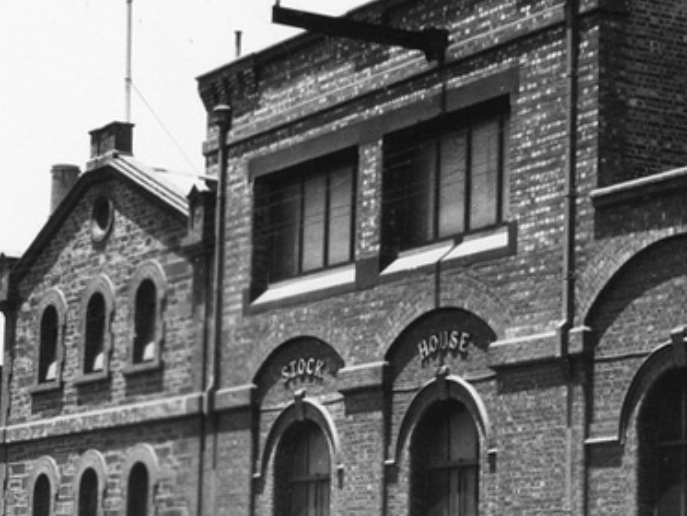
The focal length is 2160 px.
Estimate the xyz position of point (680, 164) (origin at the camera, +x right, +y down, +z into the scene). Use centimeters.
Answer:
(380, -105, 2481)

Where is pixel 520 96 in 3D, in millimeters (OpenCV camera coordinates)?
(2072, -1894, 25686)

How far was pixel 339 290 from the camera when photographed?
28.9 m

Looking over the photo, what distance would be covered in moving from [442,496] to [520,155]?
4376 mm

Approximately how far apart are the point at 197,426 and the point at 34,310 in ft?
21.9

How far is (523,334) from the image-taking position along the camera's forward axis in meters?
25.0

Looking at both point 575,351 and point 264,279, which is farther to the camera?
point 264,279

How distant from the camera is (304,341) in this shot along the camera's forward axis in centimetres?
2966

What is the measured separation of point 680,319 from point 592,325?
1.41m

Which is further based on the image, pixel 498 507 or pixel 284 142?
pixel 284 142

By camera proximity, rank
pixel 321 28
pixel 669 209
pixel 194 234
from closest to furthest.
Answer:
pixel 669 209
pixel 321 28
pixel 194 234

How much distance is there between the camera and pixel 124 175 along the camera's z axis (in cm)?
3456

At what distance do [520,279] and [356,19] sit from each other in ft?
14.9

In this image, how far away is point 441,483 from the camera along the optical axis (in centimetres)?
2677

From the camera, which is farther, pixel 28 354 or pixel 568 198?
pixel 28 354

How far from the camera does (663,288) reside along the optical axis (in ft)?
76.1

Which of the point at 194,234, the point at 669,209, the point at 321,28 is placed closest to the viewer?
the point at 669,209

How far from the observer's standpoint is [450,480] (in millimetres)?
26611

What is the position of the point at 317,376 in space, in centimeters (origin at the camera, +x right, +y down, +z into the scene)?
(-35, 161, 2923)

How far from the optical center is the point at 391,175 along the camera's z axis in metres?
28.3

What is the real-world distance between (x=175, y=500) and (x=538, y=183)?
372 inches

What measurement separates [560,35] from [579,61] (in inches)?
18.9

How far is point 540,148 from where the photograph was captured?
25.2m
